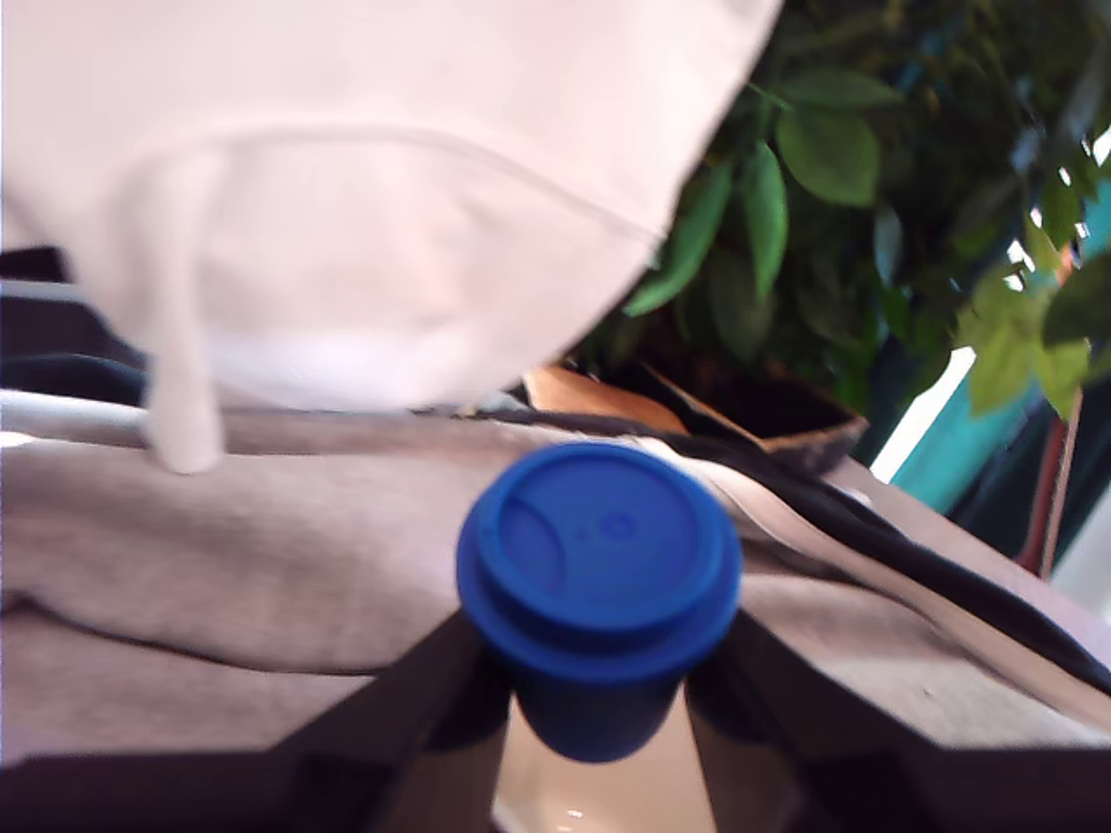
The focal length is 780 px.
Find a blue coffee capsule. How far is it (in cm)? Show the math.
Location: (599, 575)
Opposite edges: (473, 507), (695, 665)
Span in the image = √((695 - 473)² + (665 - 507)²) = 272 px
Physical span ≈ 3.1 cm
Distance from the camera = focal length × physical span / span in the image = 780 × 3.1 / 272 = 8.9 cm
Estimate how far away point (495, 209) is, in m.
0.275
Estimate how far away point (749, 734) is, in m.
0.090
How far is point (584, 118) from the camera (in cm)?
27.0
